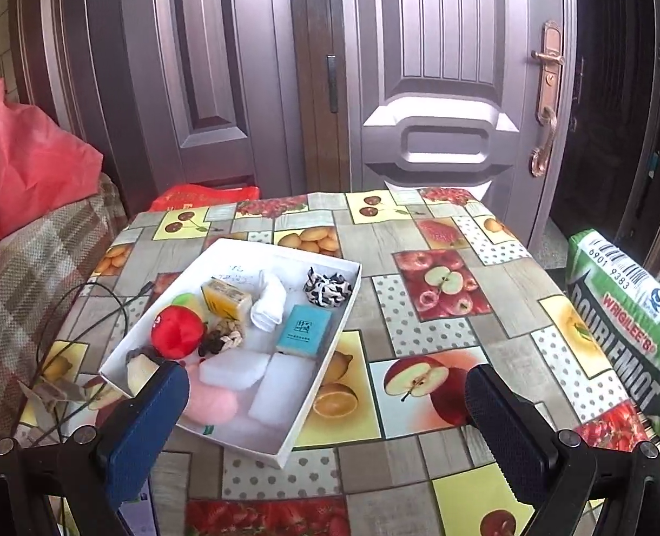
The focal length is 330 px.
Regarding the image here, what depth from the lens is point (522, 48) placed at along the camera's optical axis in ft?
2.368

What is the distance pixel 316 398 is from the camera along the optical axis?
14.00 inches

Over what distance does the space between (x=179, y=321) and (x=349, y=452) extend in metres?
0.245

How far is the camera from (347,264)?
1.608 ft

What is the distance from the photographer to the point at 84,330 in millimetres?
424

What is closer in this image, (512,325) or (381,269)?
(512,325)

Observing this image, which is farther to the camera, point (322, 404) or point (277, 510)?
point (322, 404)

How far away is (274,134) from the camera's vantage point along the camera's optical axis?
88.0cm

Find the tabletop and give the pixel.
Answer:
[439, 469]

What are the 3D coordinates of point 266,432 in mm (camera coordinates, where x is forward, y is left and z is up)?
(314, 66, -172)

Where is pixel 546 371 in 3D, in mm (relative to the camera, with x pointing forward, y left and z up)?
(358, -288, -136)

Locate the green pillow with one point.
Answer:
(655, 355)

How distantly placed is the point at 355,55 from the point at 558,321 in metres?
0.787

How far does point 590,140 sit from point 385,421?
2.121 meters

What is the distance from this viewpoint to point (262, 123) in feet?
2.820

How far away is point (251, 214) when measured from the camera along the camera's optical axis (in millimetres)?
685

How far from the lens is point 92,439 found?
2.31 inches

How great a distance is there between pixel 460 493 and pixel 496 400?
0.260m

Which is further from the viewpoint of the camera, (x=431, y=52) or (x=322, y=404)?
(x=431, y=52)
